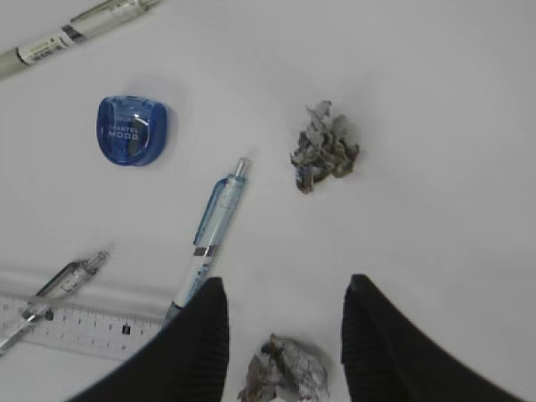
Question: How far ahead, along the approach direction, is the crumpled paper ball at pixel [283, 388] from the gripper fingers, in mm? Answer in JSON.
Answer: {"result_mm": 78}

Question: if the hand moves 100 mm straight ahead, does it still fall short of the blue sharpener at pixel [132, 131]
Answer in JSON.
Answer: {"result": true}

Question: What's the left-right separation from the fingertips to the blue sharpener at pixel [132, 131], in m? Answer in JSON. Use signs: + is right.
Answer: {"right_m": -0.083}

